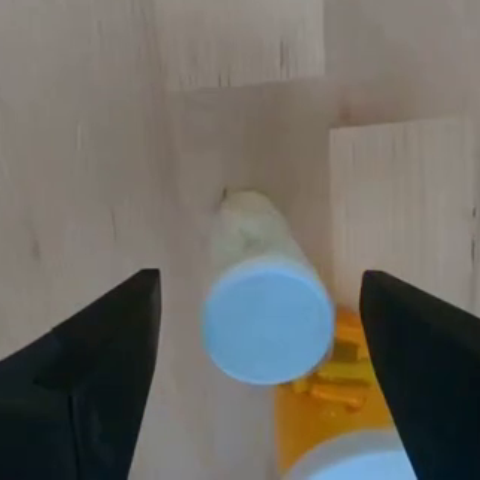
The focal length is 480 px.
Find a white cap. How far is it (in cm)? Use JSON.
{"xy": [269, 309], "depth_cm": 9.1}
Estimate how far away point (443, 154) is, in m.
0.14
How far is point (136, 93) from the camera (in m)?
0.14
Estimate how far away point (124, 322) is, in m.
0.08
